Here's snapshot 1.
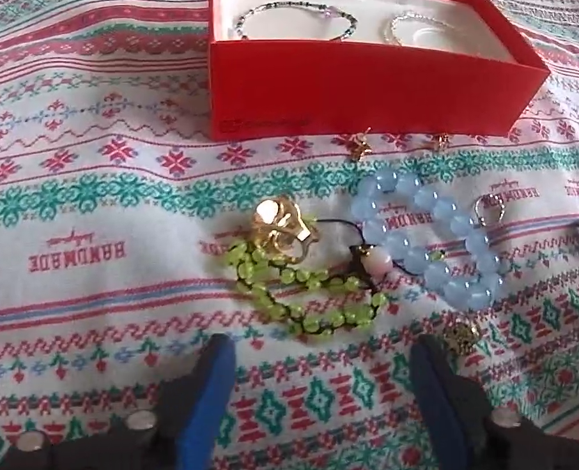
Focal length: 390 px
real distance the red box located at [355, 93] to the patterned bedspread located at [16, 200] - 155mm
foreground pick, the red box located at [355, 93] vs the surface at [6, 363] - the surface at [6, 363]
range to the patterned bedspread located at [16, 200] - 134mm
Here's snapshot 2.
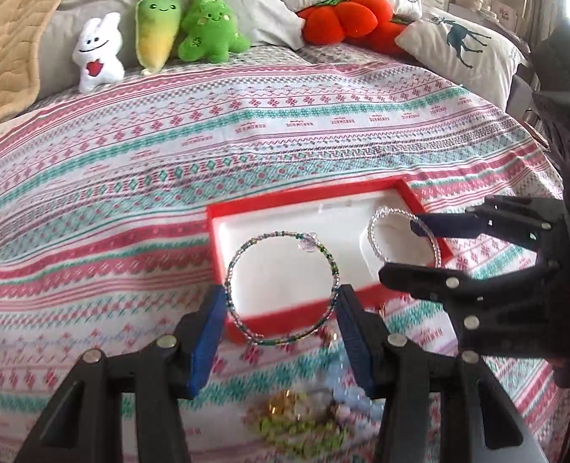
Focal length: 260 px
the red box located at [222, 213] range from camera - 195mm
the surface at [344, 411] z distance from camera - 152mm
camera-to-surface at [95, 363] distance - 59mm
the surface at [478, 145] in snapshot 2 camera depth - 371mm
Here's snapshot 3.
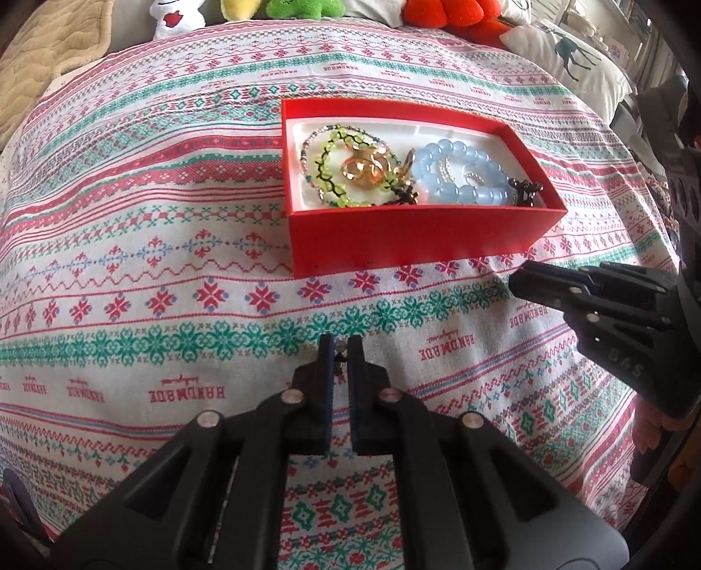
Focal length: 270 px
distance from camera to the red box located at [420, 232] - 124mm
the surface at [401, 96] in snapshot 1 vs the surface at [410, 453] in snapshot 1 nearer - the surface at [410, 453] in snapshot 1
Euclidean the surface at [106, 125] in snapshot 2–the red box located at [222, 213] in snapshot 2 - 264mm
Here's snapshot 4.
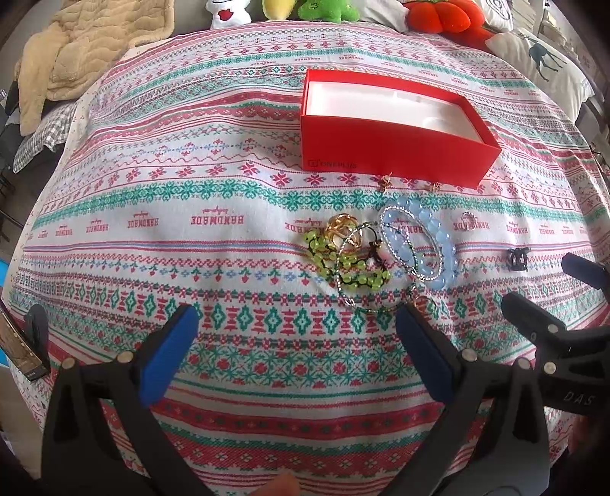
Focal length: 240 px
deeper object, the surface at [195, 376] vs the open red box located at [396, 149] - the open red box located at [396, 149]
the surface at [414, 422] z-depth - 92mm
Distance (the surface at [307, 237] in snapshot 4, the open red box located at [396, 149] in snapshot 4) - 99mm
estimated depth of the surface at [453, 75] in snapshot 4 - 276mm
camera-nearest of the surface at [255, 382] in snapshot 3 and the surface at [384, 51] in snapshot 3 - the surface at [255, 382] in snapshot 3
